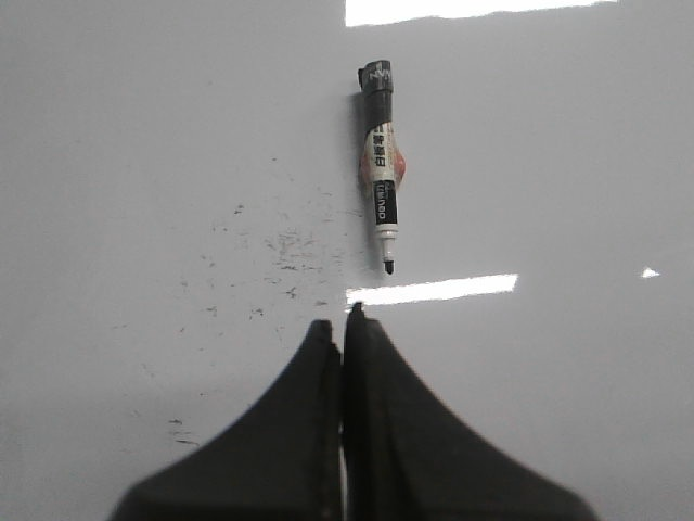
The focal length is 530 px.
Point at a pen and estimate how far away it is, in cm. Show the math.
Pixel: (382, 168)
Opposite edges: (379, 60), (384, 266)
Apparent size = √((384 - 379)² + (266 - 60)²) = 206 px
Actual size ≈ 13.2 cm
Distance from the camera = focal length · actual size / apparent size = 530 · 13.2 / 206 = 34.0 cm
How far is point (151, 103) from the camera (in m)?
0.36
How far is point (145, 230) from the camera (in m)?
0.34
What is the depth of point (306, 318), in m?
0.34
